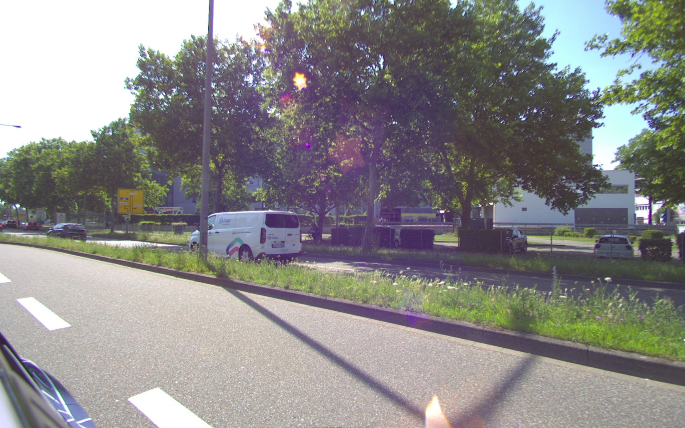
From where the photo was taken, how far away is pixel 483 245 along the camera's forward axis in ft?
69.2

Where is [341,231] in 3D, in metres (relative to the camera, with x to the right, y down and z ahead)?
(0.36, 1.45, 28.56)

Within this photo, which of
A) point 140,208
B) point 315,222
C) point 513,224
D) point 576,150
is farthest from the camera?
point 513,224

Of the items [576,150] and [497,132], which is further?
[576,150]

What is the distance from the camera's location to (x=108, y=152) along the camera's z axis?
41424 millimetres

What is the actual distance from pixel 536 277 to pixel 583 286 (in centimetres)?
188

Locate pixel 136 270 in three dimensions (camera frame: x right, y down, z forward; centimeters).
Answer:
(-610, 171, 1080)

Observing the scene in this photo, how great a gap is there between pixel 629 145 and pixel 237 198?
72206mm

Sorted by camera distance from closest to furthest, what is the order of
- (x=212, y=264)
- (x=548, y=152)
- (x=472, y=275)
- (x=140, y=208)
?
(x=212, y=264), (x=472, y=275), (x=548, y=152), (x=140, y=208)

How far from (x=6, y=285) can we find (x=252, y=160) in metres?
15.9

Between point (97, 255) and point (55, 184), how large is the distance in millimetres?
49053

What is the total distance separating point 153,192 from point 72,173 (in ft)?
29.1

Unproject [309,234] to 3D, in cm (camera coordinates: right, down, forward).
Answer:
(-92, 73, 1206)

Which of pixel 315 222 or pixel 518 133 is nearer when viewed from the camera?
pixel 315 222

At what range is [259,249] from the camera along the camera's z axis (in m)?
12.0

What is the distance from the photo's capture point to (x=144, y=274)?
33.0 ft

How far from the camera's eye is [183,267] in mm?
9652

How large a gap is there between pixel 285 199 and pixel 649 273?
3225cm

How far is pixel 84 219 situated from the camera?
159 feet

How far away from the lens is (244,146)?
25.0 m

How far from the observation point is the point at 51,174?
50621 mm

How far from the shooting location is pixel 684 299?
734 cm

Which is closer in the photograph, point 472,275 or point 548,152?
point 472,275
